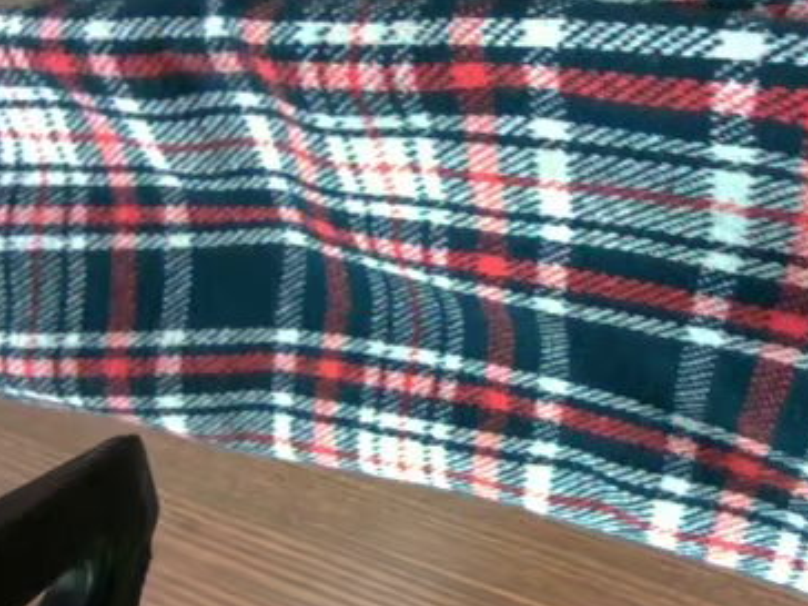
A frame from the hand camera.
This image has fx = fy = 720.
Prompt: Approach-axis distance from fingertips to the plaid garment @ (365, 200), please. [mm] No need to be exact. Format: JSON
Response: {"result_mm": 53}

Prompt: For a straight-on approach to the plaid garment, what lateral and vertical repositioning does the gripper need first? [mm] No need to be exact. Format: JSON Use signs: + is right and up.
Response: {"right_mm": -28, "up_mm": 16}

